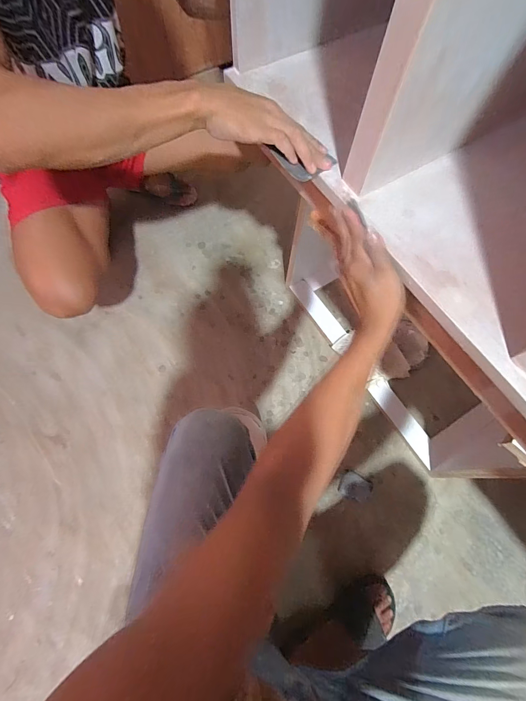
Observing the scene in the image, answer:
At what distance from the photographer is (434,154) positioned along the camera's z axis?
0.434m

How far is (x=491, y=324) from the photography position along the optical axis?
0.362 m

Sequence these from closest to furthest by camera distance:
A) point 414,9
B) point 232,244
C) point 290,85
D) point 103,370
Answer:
point 414,9 → point 290,85 → point 103,370 → point 232,244

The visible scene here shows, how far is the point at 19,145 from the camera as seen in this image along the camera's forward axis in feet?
1.239

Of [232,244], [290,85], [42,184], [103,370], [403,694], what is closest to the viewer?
[403,694]

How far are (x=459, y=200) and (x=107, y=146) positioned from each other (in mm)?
449

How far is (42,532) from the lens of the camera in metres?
0.701

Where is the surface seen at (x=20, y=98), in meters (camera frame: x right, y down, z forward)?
(-0.269, -0.281, 0.361)

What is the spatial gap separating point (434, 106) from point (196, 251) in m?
0.735

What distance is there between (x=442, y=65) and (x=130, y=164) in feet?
2.338

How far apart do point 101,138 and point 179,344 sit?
1.728 feet

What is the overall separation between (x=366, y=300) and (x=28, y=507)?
2.725 ft

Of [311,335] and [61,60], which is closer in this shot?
[61,60]

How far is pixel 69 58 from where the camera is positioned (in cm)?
54.3

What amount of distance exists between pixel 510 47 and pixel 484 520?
85.1 centimetres

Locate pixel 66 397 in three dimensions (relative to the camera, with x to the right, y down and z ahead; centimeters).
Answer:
(-48.7, 11.7, 80.3)

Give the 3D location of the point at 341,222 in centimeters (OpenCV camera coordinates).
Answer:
(10.3, -16.7, 42.1)

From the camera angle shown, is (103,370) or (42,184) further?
(103,370)

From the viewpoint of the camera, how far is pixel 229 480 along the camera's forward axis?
0.406m

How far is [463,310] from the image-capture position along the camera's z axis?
1.210 feet

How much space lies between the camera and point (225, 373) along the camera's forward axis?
84.0 centimetres

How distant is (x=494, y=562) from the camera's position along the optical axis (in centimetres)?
71.2

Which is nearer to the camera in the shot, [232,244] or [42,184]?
[42,184]
